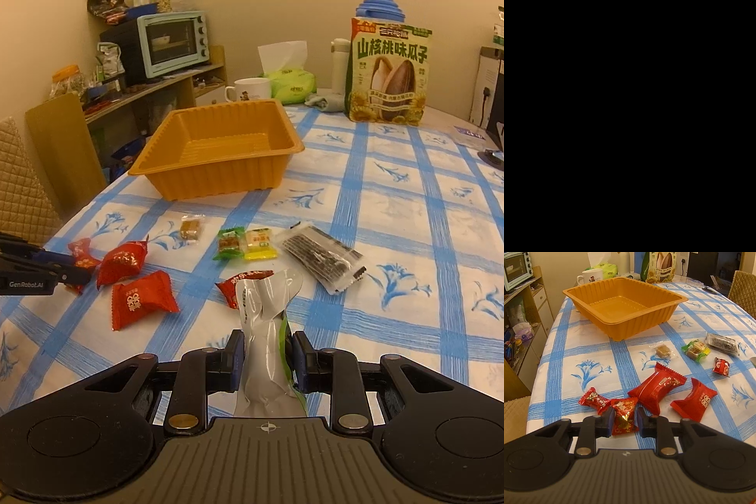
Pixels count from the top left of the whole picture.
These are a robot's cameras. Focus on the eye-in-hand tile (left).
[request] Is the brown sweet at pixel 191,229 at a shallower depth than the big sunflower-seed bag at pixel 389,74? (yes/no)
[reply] yes
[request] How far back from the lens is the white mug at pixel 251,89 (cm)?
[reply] approximately 59.2 cm
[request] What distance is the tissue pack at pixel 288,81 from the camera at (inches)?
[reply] approximately 26.2 in
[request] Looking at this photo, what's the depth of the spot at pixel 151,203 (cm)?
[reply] approximately 38.9 cm
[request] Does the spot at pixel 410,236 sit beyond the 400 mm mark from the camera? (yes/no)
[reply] no
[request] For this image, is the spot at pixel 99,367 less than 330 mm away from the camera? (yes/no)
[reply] yes
